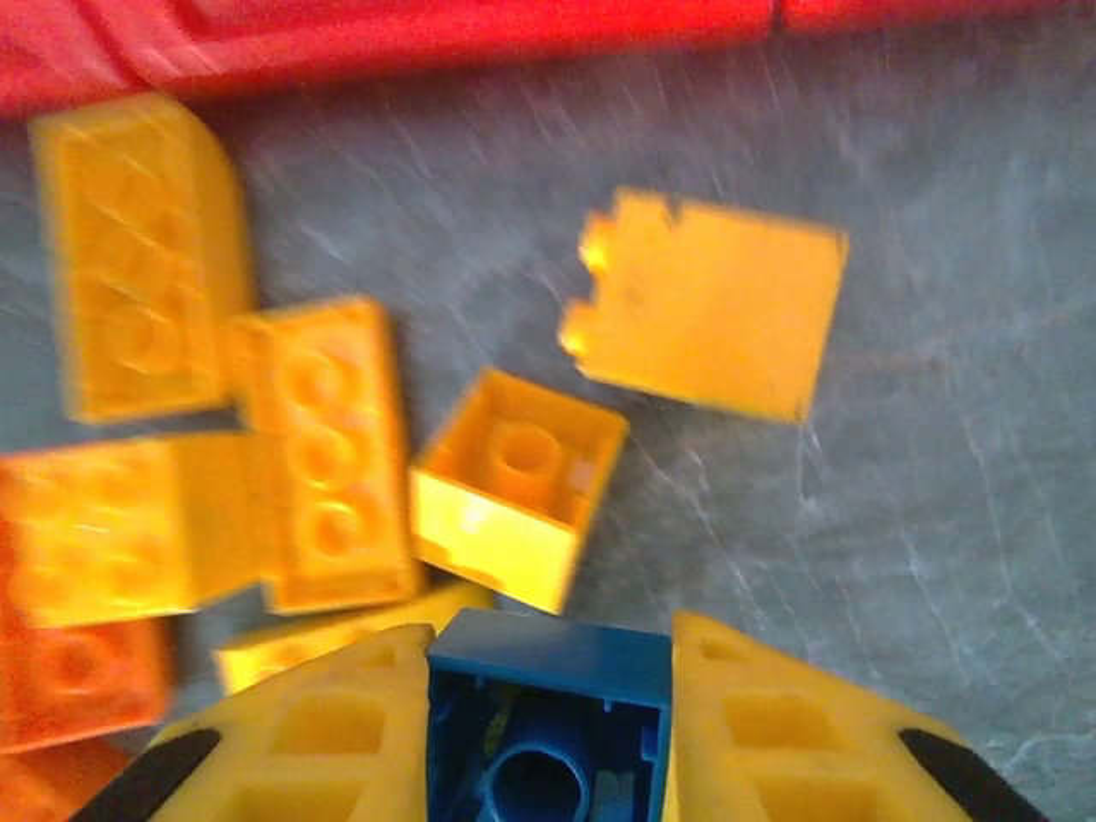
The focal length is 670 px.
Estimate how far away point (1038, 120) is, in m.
0.132
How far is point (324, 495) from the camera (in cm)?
14.3
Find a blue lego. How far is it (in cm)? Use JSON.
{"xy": [550, 709], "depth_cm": 8.1}
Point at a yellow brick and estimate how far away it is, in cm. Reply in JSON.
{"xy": [142, 201], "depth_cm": 14.1}
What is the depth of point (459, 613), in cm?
9.2
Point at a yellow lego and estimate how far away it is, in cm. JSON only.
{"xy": [709, 312], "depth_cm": 11.1}
